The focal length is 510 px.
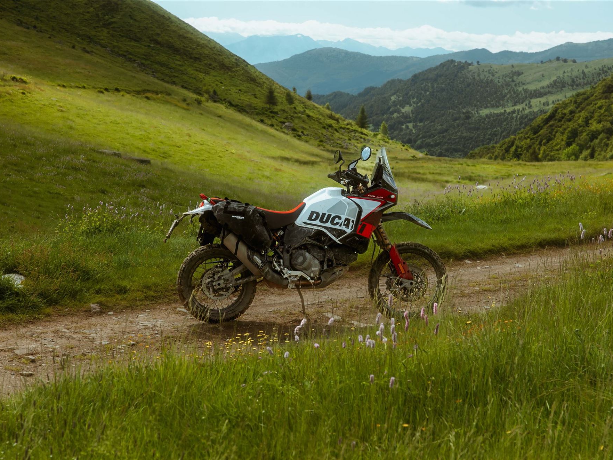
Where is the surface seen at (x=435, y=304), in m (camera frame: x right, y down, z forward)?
(1.11, 0.64, 4.33)

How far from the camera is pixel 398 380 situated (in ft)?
12.1

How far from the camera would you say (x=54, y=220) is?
1467cm

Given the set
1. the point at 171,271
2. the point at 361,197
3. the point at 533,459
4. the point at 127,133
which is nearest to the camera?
the point at 533,459

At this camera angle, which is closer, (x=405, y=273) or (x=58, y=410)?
(x=58, y=410)

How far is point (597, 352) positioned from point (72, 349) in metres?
5.31

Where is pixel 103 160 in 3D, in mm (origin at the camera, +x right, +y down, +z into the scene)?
(-9697, -3320, 24495)

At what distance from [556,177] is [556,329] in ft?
46.6

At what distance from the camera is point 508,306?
5.82 m

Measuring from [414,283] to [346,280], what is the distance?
7.88 ft

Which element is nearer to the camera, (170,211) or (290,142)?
(170,211)

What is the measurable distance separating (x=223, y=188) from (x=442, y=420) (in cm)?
2515

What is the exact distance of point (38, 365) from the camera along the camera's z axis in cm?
530

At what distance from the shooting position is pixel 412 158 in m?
74.2

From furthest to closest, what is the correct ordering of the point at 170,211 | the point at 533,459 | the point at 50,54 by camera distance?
the point at 50,54 → the point at 170,211 → the point at 533,459

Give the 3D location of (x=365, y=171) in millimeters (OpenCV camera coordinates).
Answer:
(958, -948, 8229)

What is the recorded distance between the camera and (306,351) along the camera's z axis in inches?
167

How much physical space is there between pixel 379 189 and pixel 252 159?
42.8 meters

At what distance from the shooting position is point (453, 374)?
378cm

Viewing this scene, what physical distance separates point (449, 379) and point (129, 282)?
5.88 m

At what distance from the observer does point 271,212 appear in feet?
22.6

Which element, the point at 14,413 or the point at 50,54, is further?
the point at 50,54

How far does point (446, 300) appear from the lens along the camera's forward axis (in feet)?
20.0
